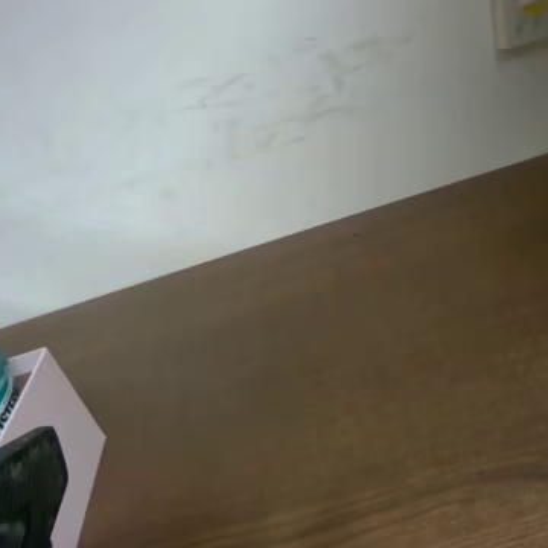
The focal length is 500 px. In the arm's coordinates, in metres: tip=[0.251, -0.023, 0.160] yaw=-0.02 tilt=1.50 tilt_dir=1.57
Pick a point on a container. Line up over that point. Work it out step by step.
Container: pixel (46, 411)
Going straight down, the gripper lands: below the picture
Gap right in the picture ≈ -0.202 m
Gap up in the picture ≈ 0.169 m
Picture right, in the arm's axes = (cos(yaw), sin(yaw)) = (cos(-0.02), sin(-0.02)) = (1.000, -0.020)
Picture up, in the arm's axes = (-sin(yaw), cos(yaw)) = (0.020, 1.000)
Move = gap right × picture right + gap up × picture up = -0.202 × (1.000, -0.020) + 0.169 × (0.020, 1.000) = (-0.199, 0.173) m
Goal = tip + move = (0.251, -0.023) + (-0.199, 0.173) = (0.052, 0.150) m
Distance to move = √((-0.199)² + 0.173²) = 0.264 m
Lined up already (within 0.02 m)? 0.264 ≥ 0.02, so no
